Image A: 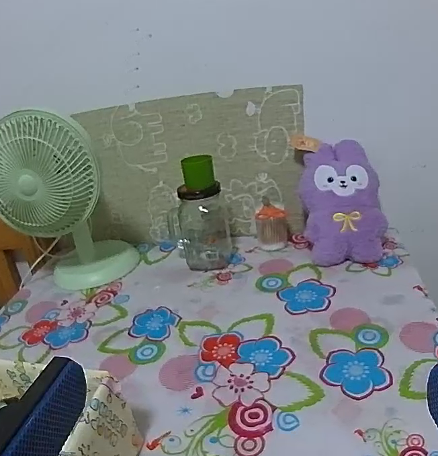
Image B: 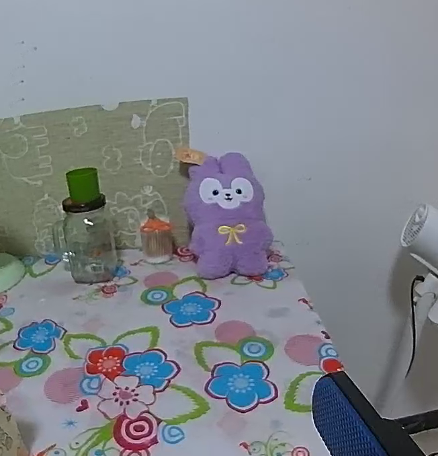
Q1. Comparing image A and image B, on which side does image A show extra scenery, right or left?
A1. Left.

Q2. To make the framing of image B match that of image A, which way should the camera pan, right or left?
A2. Left.

